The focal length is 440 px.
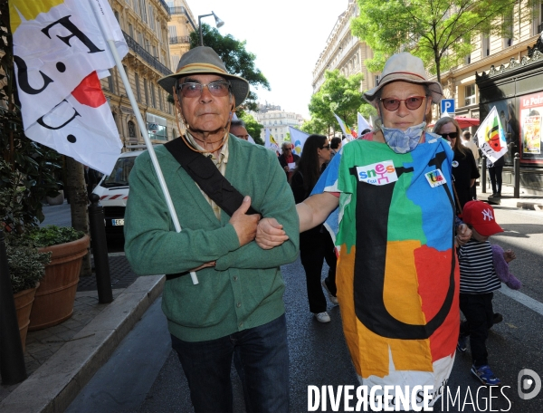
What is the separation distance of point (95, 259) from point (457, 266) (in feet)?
13.5

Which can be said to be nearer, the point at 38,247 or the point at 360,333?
the point at 360,333

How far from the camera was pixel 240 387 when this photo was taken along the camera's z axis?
3.32 meters

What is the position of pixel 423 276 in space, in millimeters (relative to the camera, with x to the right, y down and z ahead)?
(710, 329, 2047)

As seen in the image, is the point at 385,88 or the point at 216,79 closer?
the point at 216,79

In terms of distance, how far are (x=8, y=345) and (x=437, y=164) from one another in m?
3.20

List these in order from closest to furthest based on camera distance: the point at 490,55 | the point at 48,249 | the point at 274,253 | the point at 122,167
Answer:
1. the point at 274,253
2. the point at 48,249
3. the point at 122,167
4. the point at 490,55

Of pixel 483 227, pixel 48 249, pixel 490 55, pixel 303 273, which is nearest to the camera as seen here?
pixel 483 227

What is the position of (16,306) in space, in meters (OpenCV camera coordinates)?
(-2.11, 0.83, 3.62)

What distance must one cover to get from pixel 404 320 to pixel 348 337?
31 centimetres

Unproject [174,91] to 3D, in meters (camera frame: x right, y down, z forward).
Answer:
(-0.47, -0.55, 2.09)

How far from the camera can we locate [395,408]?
2.06 metres

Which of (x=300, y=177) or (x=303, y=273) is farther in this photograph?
(x=303, y=273)

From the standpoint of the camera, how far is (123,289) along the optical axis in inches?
221

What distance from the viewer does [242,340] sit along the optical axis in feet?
6.11

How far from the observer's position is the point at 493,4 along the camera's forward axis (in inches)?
680

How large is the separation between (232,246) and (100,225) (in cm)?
391

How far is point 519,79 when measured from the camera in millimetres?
13391

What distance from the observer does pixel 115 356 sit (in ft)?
13.1

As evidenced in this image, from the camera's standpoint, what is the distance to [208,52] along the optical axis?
2.01 m

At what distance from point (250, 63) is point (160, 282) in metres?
32.7

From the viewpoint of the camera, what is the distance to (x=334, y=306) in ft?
16.1

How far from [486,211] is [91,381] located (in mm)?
3330
